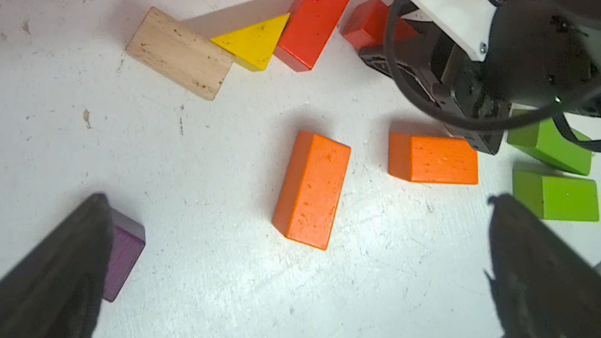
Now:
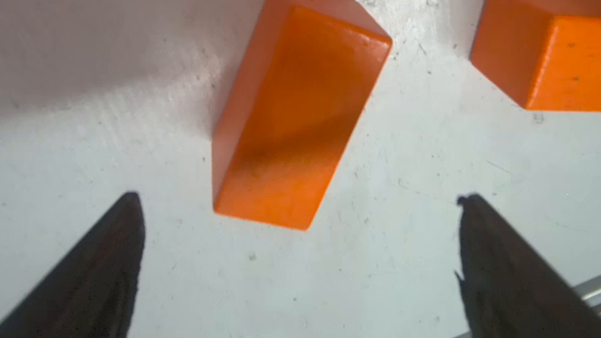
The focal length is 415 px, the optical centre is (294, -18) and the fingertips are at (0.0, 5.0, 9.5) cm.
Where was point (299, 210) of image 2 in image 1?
[322, 237]
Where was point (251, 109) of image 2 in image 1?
[298, 186]
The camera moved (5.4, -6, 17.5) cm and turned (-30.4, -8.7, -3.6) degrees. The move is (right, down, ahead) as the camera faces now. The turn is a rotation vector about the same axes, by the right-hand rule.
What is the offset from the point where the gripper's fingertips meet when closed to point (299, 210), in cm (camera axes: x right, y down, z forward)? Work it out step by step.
In image 1: (322, 237)
Lens distortion: small
Corrected for the turn = (322, 237) rotated by (30.4, 8.7, 3.6) degrees = (371, -5)
Parallax in y = -5 − 210 = -215 px
Pixels from centre = -5 − (-18) = 13 px
Depth = (focal length × move down − pixels from centre × move ahead) / parallax = (415 × (-6) − 13 × 17.5) / (-215) = (-2490 − 227.5) / (-215) = -2717.5 / (-215) = 12.6 cm
Right of the camera ≈ 0.2 cm
Down from the camera ≈ 6.4 cm
From the fingertips = (right, down, depth) − fingertips = (0.2, 6.4, 12.6) − (0.0, 5.0, 9.5) = (0.2, 1.4, 3.1) cm
Between the fingers? no
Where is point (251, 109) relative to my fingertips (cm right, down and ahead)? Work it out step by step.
In image 1: (298, 186)
Lens distortion: small, but non-square pixels can throw off triangulation
Depth ≈ 10.9 cm
Right of the camera ≈ -1.1 cm
Down from the camera ≈ 3.1 cm
From the fingertips = (right, down, depth) − fingertips = (-1.1, 3.1, 10.9) − (0.0, 5.0, 9.5) = (-1.1, -1.9, 1.4) cm
Between the fingers? no
